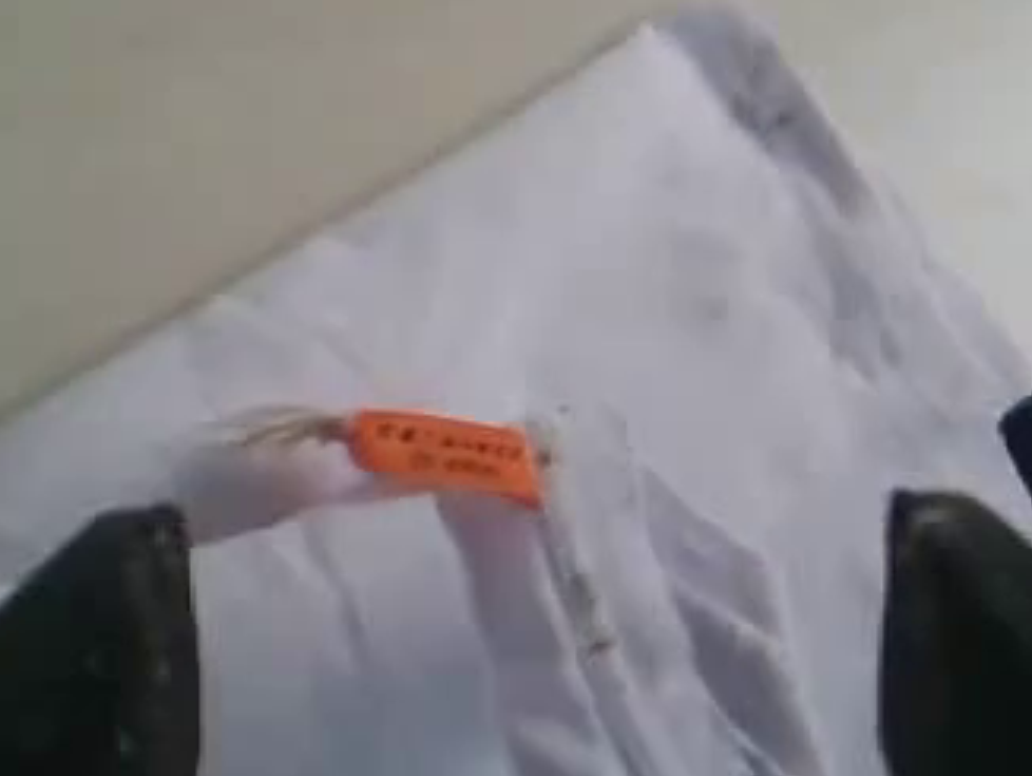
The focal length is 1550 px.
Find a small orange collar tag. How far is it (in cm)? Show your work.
Pixel: (422, 451)
Edges: (345, 438), (536, 468)
Apparent size = sqrt((536 - 345)^2 + (468 - 438)^2) = 193 px
Actual size: about 4.4 cm
Distance from the camera = focal length * actual size / apparent size = 1550 * 4.4 / 193 = 35.3 cm
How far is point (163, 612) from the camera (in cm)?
10.8
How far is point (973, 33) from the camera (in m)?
0.477
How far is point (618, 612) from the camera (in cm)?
34.2
